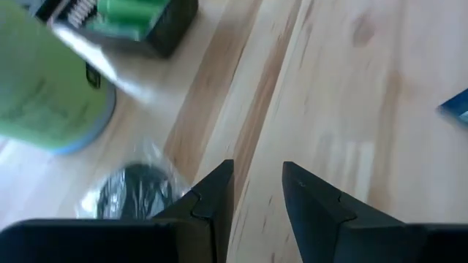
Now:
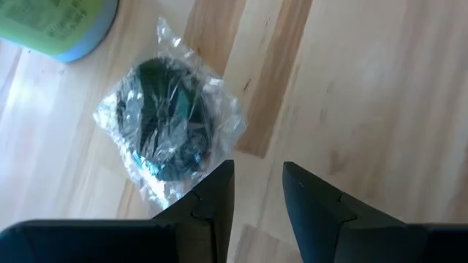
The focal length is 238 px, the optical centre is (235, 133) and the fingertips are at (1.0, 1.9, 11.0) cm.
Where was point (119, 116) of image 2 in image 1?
[100, 211]
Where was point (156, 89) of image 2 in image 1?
[136, 191]
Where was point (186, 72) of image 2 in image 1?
[163, 180]
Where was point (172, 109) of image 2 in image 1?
[149, 211]
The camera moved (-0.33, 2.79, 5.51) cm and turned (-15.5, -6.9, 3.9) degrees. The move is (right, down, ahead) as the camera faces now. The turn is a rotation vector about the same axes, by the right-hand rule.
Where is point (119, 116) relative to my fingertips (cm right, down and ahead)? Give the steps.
Match in image 1: (100, 211)
Lens distortion: small
With the camera's turn undone = (100, 211) rotated by (15.5, 6.9, -3.9) degrees = (144, 149)
Parallax in y = 149 - 116 = 33 px
Pixels from centre = 149 - 133 = 16 px
Depth = (focal length * move down - pixels from centre * move ahead) / parallax = (238 * 2.79 - 16 * 5.51) / 33 = (664.02 - 88.16) / 33 = 575.86 / 33 = 17.5 cm
Right of the camera = (x - centre x) * depth / focal length = (119 - 235) * 17.5 / 238 = -8.5 cm
Down from the camera = (y - centre y) * depth / focal length = (116 - 133) * 17.5 / 238 = -1.2 cm
Offset = (right, down, depth) - fingertips = (-8.5, -1.2, 17.5) - (1.0, 1.9, 11.0) = (-9.5, -3.1, 6.5) cm
Between the fingers? no
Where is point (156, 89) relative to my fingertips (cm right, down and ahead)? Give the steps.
Match in image 1: (136, 191)
Lens distortion: small
With the camera's turn undone = (136, 191) rotated by (15.5, 6.9, -3.9) degrees = (172, 130)
Parallax in y = 130 - 89 = 41 px
Pixels from centre = 130 - 133 = -3 px
Depth = (focal length * move down - pixels from centre * move ahead) / parallax = (238 * 2.79 - (-3) * 5.51) / 41 = (664.02 - (-16.53)) / 41 = 680.55 / 41 = 16.6 cm
Right of the camera = (x - centre x) * depth / focal length = (156 - 235) * 16.6 / 238 = -5.5 cm
Down from the camera = (y - centre y) * depth / focal length = (89 - 133) * 16.6 / 238 = -3.1 cm
Offset = (right, down, depth) - fingertips = (-5.5, -3.1, 16.6) - (1.0, 1.9, 11.0) = (-6.5, -5.0, 5.6) cm
Between the fingers? no
